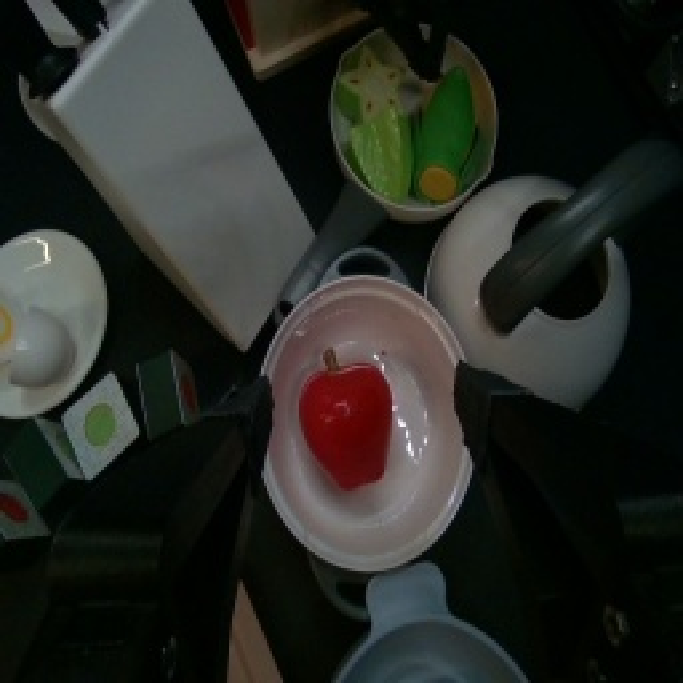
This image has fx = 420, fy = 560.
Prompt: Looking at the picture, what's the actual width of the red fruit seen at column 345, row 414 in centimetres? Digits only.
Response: 5.0

